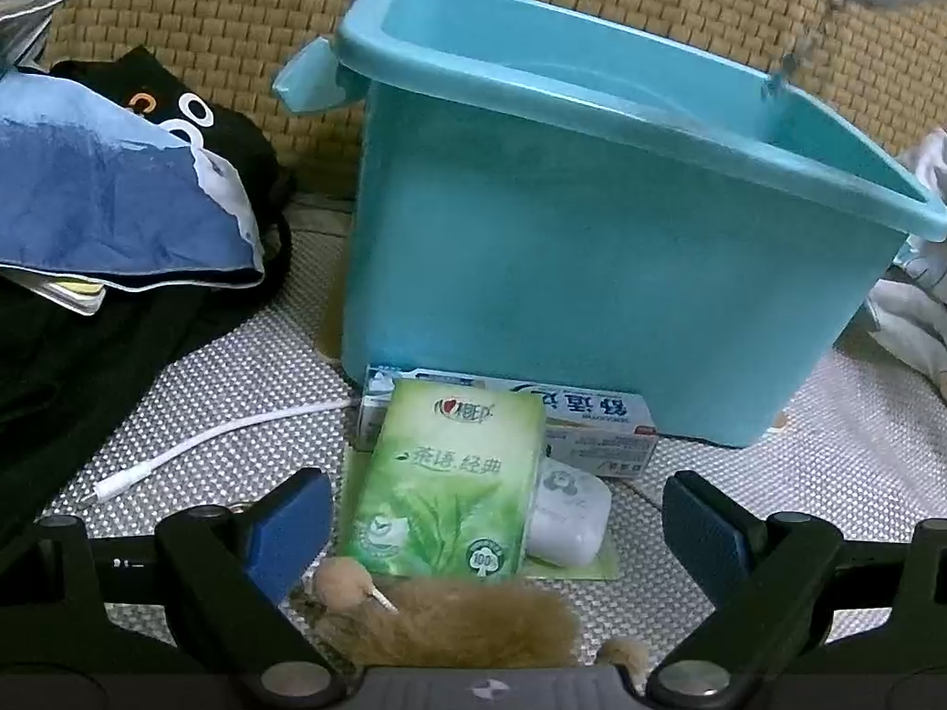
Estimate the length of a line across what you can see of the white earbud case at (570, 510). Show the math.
Real size ~ 3.7 cm
Edge pixels: (558, 567), (579, 469)
Apparent size = sqrt((579 - 558)**2 + (567 - 469)**2) = 100 px
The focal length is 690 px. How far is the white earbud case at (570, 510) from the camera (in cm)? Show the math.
Depth = focal length * real size / apparent size = 690 * 3.7 / 100 = 25.5 cm
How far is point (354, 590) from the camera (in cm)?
16.8
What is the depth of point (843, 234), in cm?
24.7
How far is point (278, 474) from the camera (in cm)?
24.5
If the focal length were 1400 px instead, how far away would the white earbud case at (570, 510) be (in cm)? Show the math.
Depth = focal length * real size / apparent size = 1400 * 3.7 / 100 = 51.8 cm
